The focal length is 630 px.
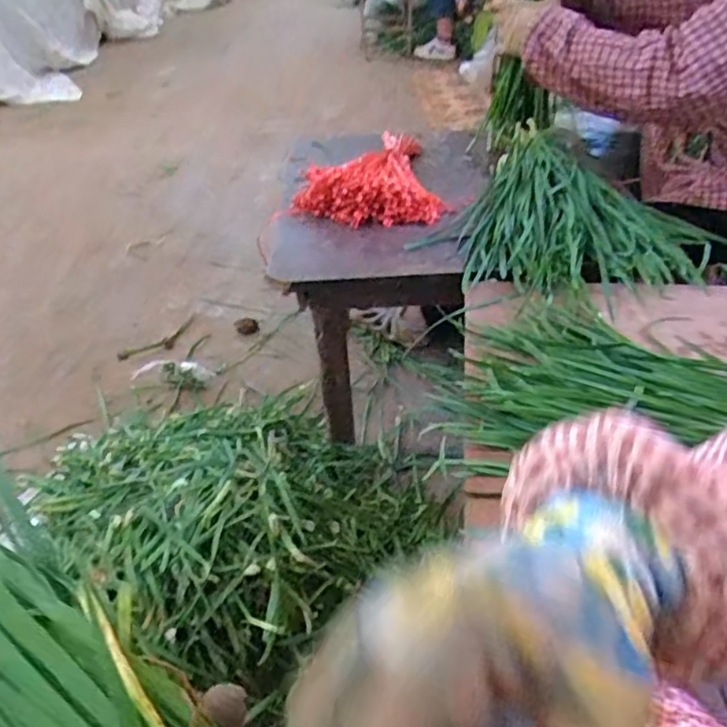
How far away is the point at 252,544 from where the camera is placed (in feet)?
2.522

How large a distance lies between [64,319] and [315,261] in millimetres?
850

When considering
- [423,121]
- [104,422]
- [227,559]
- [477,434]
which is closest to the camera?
[477,434]

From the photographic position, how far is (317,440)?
43.17 inches

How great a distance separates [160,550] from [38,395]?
27.21 inches

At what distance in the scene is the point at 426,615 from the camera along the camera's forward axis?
181mm

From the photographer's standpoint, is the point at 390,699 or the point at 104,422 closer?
the point at 390,699

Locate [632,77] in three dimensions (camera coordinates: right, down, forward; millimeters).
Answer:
(372, -394, 868)

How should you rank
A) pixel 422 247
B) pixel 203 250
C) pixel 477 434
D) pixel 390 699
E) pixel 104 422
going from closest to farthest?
pixel 390 699, pixel 477 434, pixel 422 247, pixel 104 422, pixel 203 250

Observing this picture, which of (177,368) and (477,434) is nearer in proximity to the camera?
(477,434)

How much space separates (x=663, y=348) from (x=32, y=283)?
1.486 metres

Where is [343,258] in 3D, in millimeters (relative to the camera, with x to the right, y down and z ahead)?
(-28, -144, 864)

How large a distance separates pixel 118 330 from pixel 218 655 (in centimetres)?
89.5

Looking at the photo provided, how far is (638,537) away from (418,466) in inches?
34.20

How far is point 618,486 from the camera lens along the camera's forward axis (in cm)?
23.3

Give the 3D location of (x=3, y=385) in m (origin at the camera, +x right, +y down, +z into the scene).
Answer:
(-0.737, 0.046, 1.289)

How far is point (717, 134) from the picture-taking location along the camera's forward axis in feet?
3.413

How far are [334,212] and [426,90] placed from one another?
70.47 inches

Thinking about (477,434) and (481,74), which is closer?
(477,434)

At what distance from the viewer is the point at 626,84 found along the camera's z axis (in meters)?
0.879

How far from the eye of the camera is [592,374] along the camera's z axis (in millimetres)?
635

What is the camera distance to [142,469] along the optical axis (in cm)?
82.4

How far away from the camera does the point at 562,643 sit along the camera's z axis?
180 millimetres
